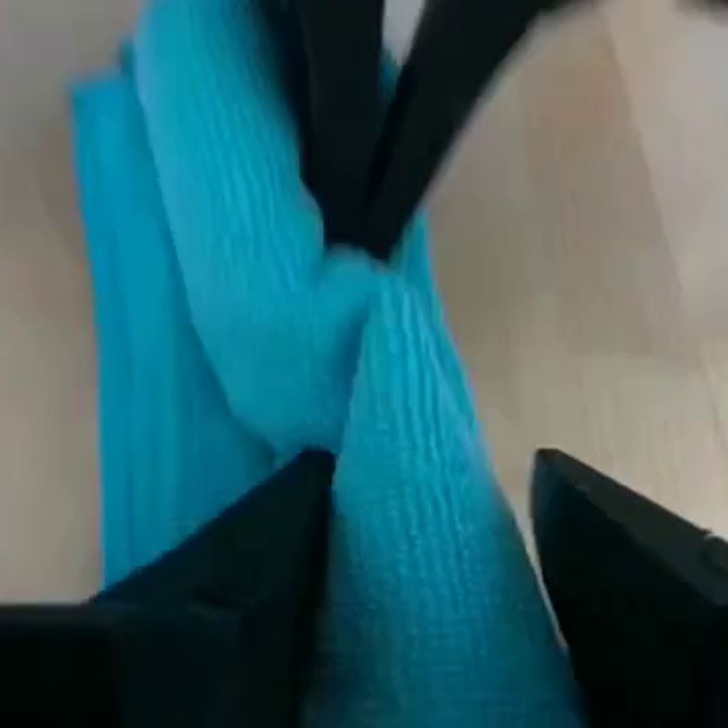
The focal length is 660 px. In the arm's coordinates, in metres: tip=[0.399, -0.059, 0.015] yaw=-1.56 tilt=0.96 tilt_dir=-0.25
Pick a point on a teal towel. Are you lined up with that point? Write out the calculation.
Teal towel: pixel (385, 407)
Going straight down, the gripper lands at: (430, 484)
Offset right in the image ≈ -0.013 m
Offset up in the image ≈ 0.005 m
Image right, in the arm's axes = (cos(yaw), sin(yaw)) = (cos(-1.56), sin(-1.56)) = (0.011, -1.000)
Image up, in the arm's axes = (-sin(yaw), cos(yaw)) = (1.000, 0.011)
Move = offset right × image right + offset up × image up = -0.013 × (0.011, -1.000) + 0.005 × (1.000, 0.011) = (0.005, 0.013) m
Target = tip + move = (0.399, -0.059) + (0.005, 0.013) = (0.404, -0.046) m
Distance to move = √(0.005² + 0.013²) = 0.014 m
Lined up (within 0.02 m)? 0.014 < 0.02, so yes
